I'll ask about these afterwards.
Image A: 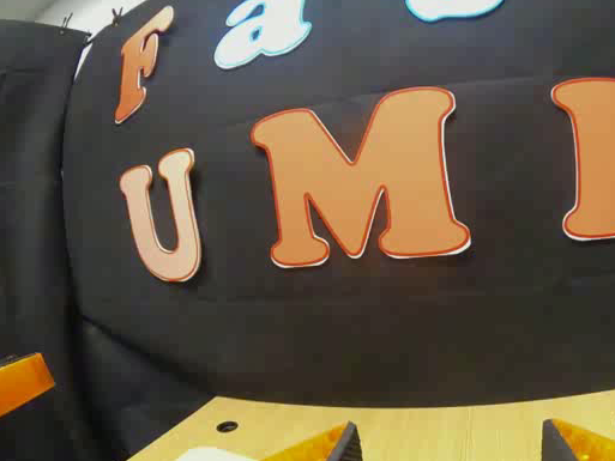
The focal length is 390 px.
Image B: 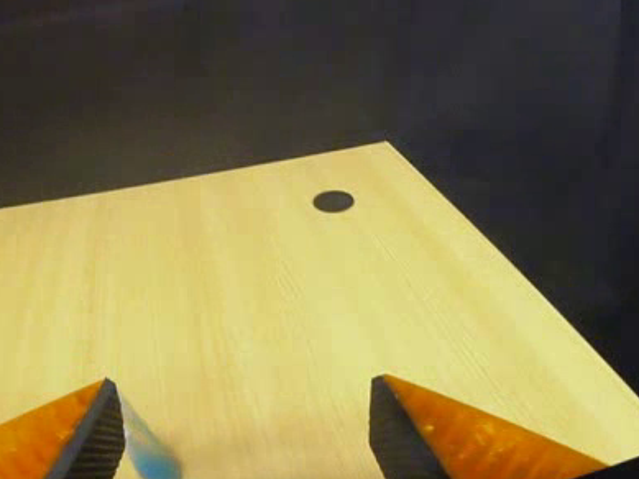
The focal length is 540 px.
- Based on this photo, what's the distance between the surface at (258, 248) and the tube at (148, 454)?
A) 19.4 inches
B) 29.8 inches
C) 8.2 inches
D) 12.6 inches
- D
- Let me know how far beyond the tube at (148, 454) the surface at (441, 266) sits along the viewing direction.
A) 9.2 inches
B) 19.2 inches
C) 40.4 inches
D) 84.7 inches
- A
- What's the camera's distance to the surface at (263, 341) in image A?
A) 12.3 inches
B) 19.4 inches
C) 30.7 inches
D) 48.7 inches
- C
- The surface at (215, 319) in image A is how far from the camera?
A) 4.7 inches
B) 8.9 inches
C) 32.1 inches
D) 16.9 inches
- C
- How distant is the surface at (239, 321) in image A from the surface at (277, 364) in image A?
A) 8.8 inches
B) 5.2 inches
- B
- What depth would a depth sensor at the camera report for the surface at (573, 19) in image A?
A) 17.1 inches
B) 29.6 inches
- A
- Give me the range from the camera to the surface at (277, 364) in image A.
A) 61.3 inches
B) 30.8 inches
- B
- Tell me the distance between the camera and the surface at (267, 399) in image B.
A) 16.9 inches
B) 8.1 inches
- A
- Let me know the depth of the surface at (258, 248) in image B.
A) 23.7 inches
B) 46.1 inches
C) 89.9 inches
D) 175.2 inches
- A
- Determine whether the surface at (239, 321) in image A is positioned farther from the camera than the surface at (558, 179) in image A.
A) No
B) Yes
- B
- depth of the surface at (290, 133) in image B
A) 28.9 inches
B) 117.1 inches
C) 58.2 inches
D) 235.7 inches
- A
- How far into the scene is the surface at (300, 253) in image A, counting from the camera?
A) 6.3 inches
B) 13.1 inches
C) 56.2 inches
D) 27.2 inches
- D
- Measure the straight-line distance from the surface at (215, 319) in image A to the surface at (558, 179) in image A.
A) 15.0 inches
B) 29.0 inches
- B
